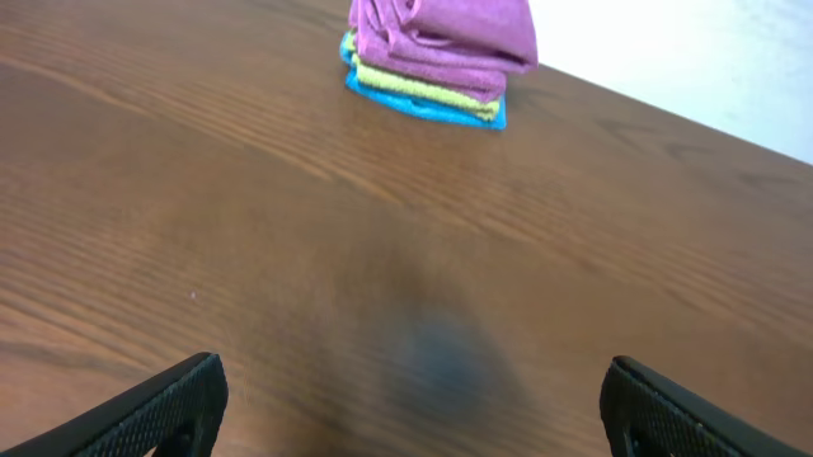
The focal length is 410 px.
The cloth @ (376, 78) is how far from the camera in m? Just the number. -> 0.398
Alignment to the cloth @ (376, 78), two components please: lateral and vertical. I need it in m. -> left 0.032; up 0.028
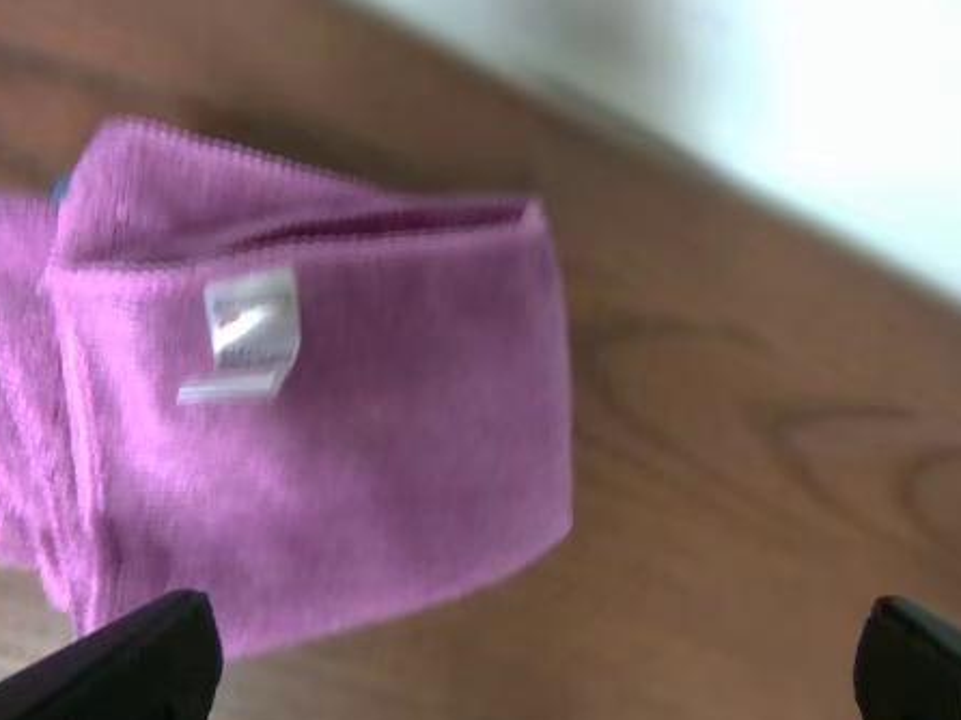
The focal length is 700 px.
The cloth @ (337, 501) is how far from the camera in m? Just the number. -> 0.177
Alignment to the small white tag @ (251, 302), two components please: lateral and vertical. I need it in m. -> left 0.063; up 0.018
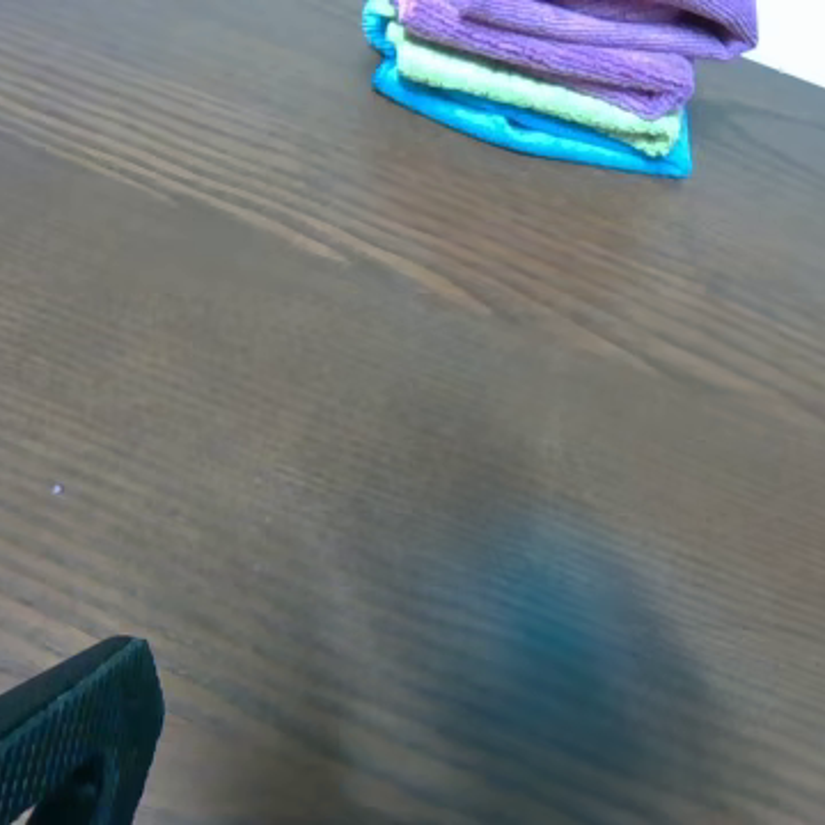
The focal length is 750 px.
The cloth @ (448, 69) is how far from the camera in m? Just the number. -> 0.360
Alignment to the cloth @ (448, 69), two components please: lateral and vertical. I need it in m. -> left 0.021; up 0.063
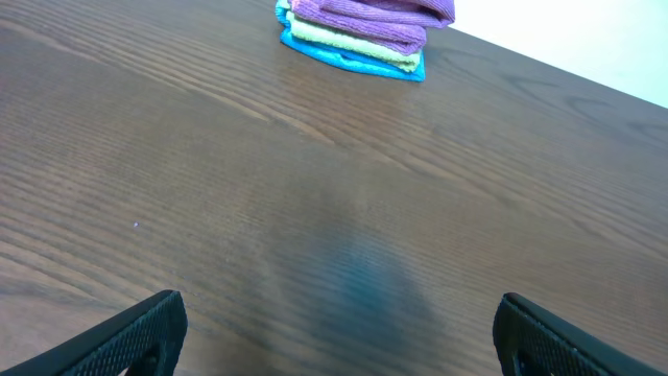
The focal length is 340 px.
The cloth @ (314, 32) is how far from the camera in m? Just the number. -> 0.360
Alignment to the cloth @ (314, 32), two components please: lateral and vertical. I need it in m. -> left 0.023; up 0.062
